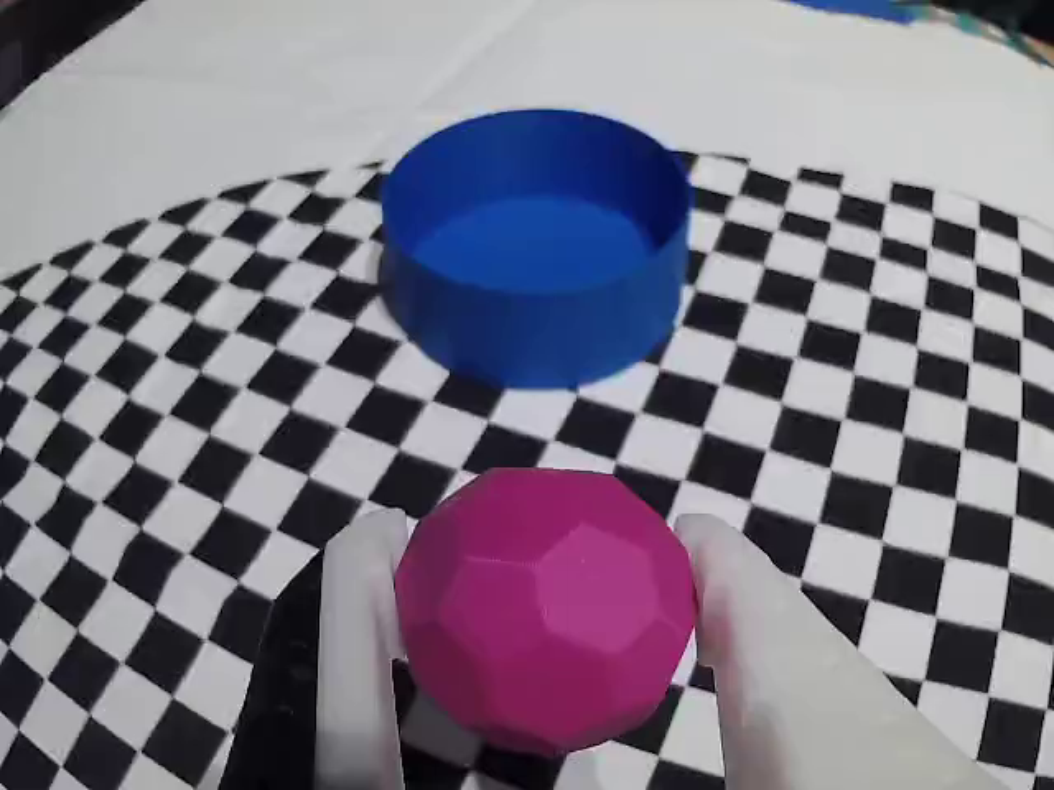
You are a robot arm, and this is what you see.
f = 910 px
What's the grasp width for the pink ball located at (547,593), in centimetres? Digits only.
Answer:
3.6
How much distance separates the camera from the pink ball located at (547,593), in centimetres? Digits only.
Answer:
9.6
